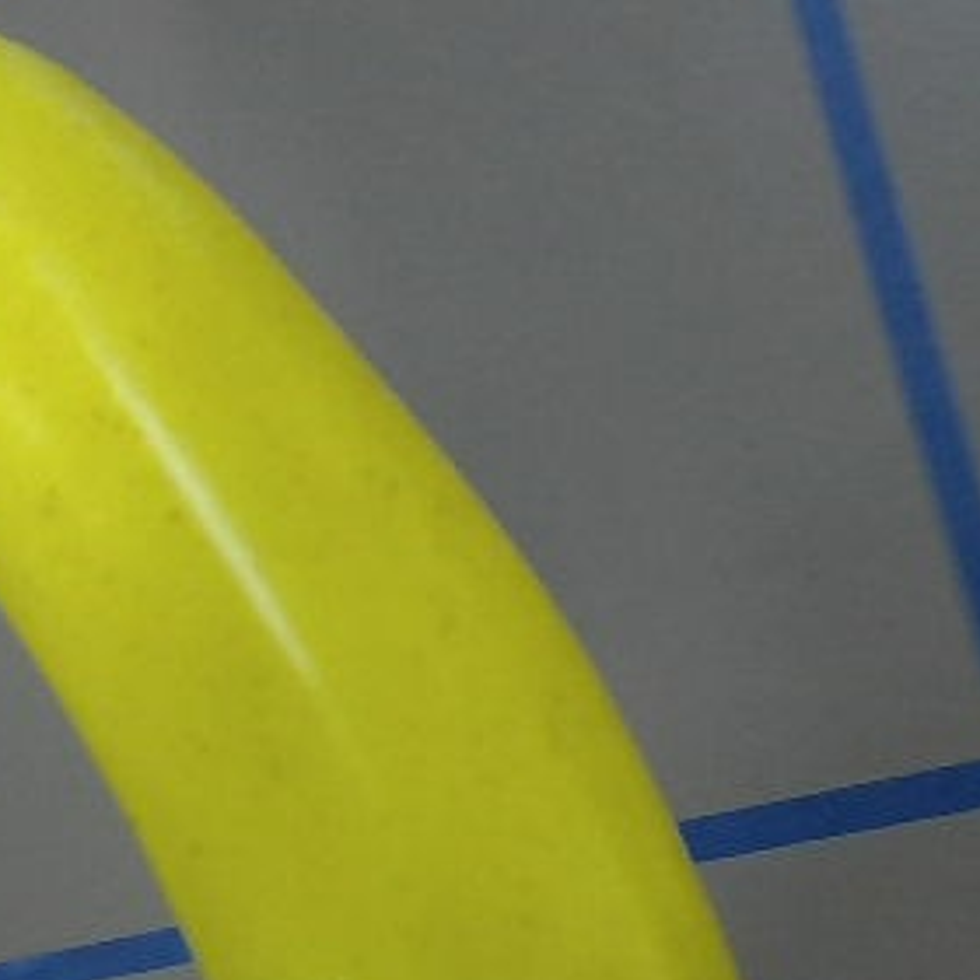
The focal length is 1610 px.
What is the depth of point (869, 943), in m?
0.354
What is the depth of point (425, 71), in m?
0.394
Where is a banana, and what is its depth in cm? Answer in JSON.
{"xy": [355, 736], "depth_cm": 11.7}
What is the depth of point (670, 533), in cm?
37.1
